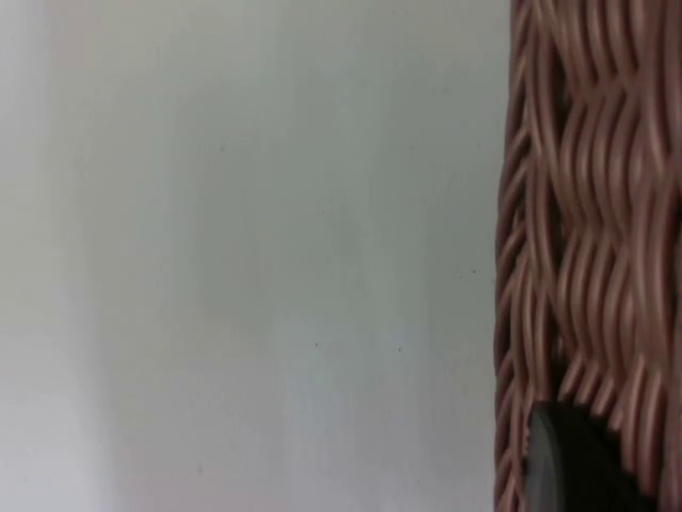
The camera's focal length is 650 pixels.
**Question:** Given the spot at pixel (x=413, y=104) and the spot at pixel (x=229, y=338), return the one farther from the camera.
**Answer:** The spot at pixel (x=413, y=104)

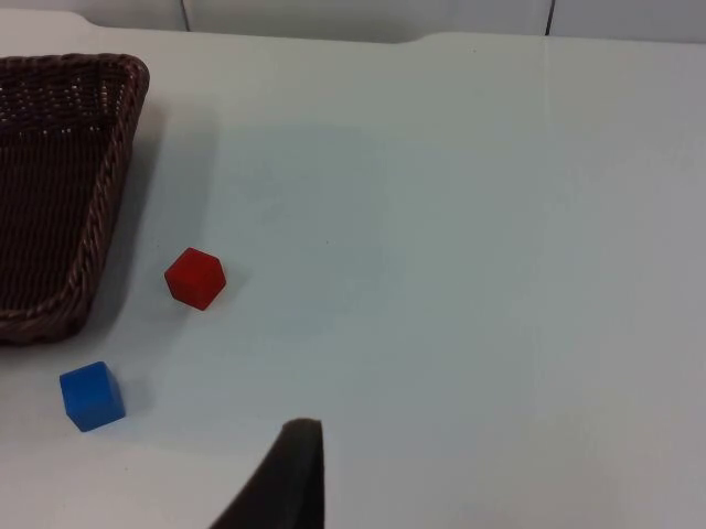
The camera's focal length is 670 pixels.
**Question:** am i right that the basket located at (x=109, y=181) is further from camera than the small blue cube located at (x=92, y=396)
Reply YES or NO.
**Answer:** YES

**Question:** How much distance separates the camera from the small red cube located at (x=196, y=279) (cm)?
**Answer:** 47.9 cm

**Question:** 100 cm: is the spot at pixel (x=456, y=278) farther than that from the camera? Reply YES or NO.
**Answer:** NO

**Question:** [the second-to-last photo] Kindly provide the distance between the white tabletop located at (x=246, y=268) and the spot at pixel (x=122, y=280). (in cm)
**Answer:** 4.0 cm

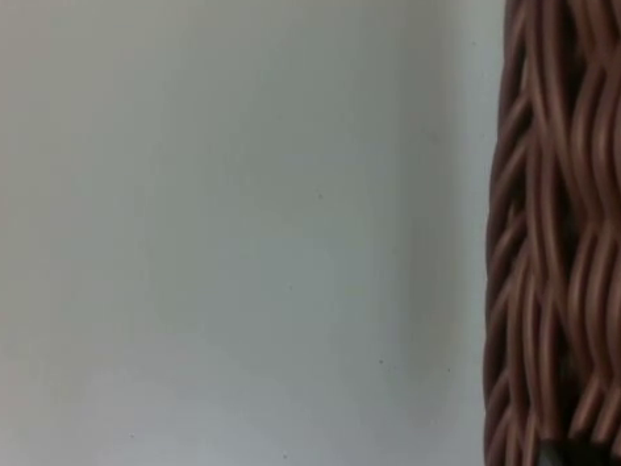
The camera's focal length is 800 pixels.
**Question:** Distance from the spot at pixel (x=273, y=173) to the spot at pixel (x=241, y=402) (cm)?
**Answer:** 9.0 cm

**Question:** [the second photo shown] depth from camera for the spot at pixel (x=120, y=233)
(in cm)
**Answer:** 54.8 cm

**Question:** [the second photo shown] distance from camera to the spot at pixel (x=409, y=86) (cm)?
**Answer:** 67.0 cm

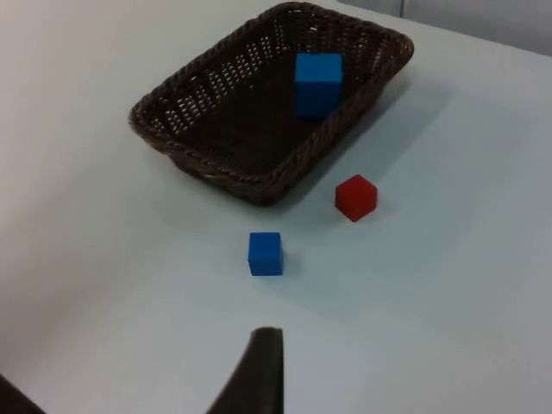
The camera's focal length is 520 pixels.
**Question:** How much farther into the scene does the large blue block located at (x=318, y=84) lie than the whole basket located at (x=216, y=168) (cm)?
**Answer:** 7.3 cm

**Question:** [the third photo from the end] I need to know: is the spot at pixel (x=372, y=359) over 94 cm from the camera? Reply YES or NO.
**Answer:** NO

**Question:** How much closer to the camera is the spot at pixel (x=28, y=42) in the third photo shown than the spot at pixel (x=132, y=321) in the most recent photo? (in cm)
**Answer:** 18.4 cm

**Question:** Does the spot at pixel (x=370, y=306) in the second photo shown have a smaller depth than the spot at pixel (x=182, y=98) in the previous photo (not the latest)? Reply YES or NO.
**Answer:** NO

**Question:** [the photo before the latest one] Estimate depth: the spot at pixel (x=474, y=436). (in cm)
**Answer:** 36.2 cm

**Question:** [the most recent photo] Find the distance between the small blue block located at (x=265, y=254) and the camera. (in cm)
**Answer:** 45.6 cm

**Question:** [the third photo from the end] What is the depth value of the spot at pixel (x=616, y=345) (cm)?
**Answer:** 46.4 cm

